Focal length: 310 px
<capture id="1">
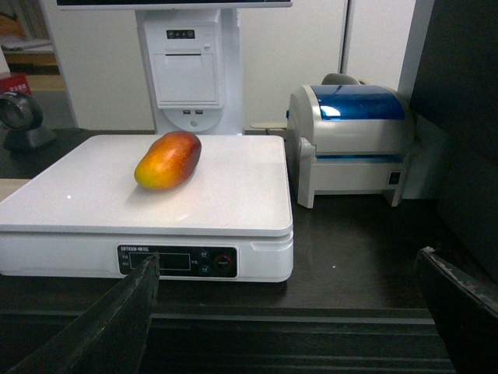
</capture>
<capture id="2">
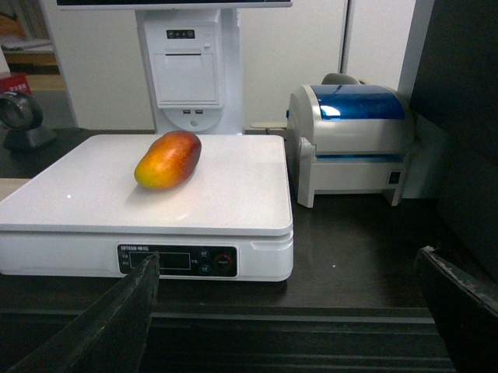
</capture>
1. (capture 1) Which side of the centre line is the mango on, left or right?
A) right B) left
B
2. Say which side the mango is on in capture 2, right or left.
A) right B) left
B
